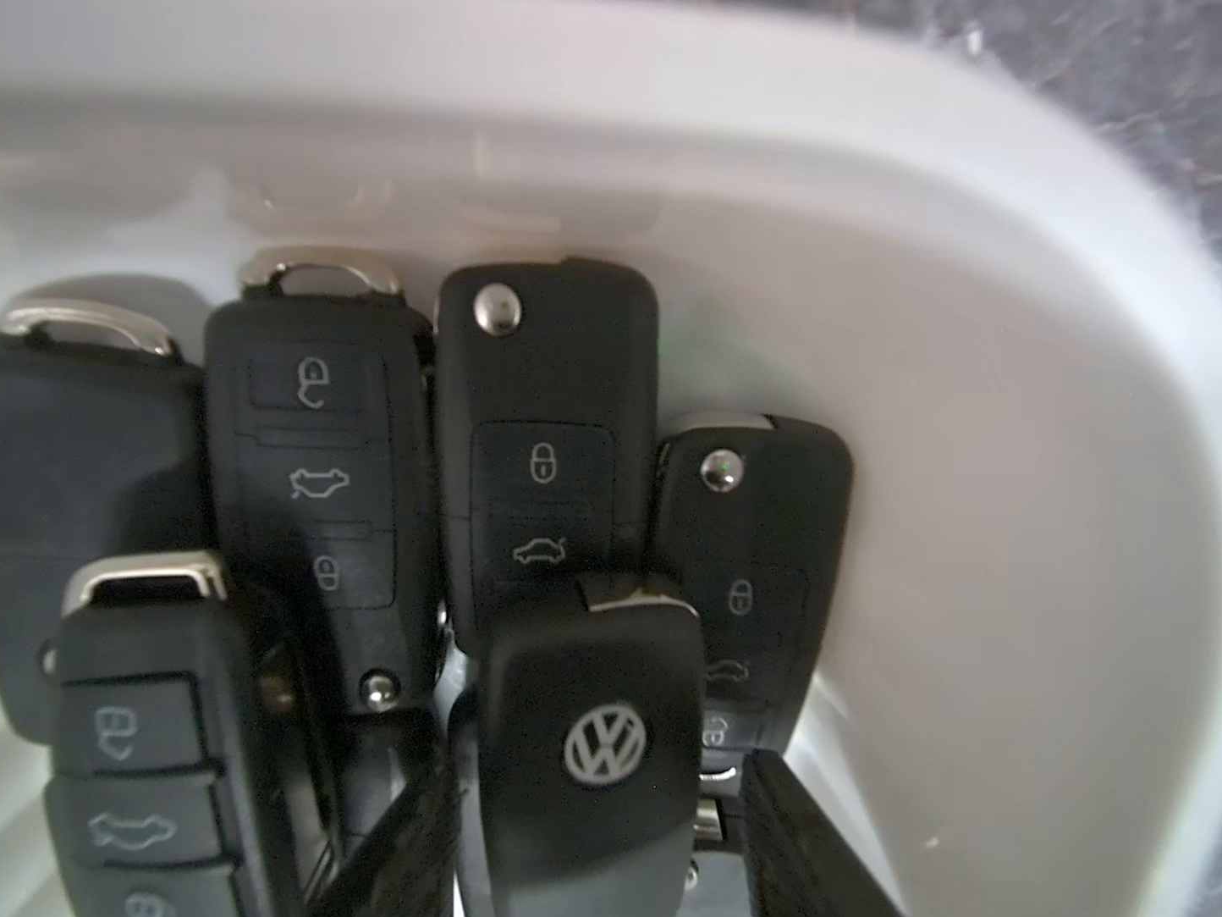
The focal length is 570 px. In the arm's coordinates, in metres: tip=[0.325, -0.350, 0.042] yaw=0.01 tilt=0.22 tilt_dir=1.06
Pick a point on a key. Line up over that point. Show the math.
Key: at (591, 805)
Spot straight below the gripper: (601, 794)
Offset right in the image ≈ -0.003 m
Offset up in the image ≈ 0.011 m
Image right, in the arm's axes = (cos(yaw), sin(yaw)) = (cos(0.01), sin(0.01)) = (1.000, 0.010)
Image up, in the arm's axes = (-sin(yaw), cos(yaw)) = (-0.010, 1.000)
Move = offset right · image right + offset up · image up = -0.003 · (1.000, 0.010) + 0.011 · (-0.010, 1.000) = (-0.003, 0.011) m
Target = tip + move = (0.325, -0.350) + (-0.003, 0.011) = (0.322, -0.339) m
Length of the move = √((-0.003)² + 0.011²) = 0.011 m
Lined up before moving (within 0.02 m)? 0.011 < 0.02, so yes
